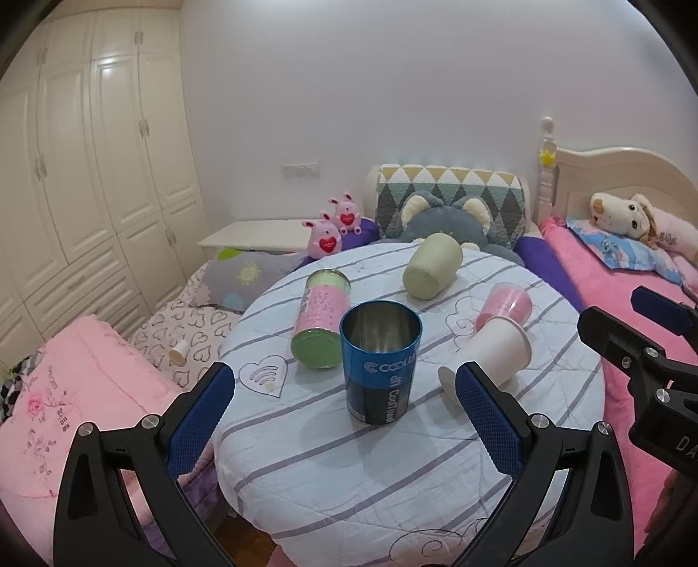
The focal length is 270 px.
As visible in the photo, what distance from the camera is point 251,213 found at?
5.725ft

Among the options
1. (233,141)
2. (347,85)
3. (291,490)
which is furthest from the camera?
(233,141)

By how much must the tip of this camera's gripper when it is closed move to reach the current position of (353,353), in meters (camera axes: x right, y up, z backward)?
(0.008, -0.015, -0.068)

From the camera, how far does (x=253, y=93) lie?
4.121 feet

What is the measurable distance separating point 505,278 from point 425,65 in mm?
1115

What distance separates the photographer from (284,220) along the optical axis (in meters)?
1.644

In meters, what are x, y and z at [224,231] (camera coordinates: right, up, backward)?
(-0.799, 0.371, -1.658)

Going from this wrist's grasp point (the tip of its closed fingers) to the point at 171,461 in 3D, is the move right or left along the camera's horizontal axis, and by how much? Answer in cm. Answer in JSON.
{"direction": "left", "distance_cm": 4.9}

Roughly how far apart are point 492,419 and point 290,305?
38.1cm

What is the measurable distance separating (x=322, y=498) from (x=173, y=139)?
217.9cm

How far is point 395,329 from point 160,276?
1926mm

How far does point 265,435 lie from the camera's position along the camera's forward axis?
0.778ft

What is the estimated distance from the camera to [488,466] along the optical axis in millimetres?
177

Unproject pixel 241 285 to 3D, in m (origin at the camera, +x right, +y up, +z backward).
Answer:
(-0.456, 0.004, -1.155)

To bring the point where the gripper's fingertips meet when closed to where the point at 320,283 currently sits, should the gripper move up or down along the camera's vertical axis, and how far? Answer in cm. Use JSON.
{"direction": "up", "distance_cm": 3.9}

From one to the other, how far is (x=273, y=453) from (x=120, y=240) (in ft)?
5.792

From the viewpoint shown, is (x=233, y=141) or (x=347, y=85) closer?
(x=347, y=85)

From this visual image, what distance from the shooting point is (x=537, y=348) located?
28.4 centimetres

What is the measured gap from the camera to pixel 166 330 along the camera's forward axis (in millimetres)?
1091

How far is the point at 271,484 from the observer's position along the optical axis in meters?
0.191

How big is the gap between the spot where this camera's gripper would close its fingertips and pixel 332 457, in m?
0.149

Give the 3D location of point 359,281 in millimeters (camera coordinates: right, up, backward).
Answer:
(28, 10, -474)

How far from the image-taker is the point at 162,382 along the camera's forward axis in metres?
0.600

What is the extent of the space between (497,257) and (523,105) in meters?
0.953

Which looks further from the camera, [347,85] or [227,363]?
[347,85]

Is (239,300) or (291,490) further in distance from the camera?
(239,300)

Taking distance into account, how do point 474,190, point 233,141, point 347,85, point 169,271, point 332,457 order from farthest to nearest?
point 169,271 → point 233,141 → point 347,85 → point 474,190 → point 332,457
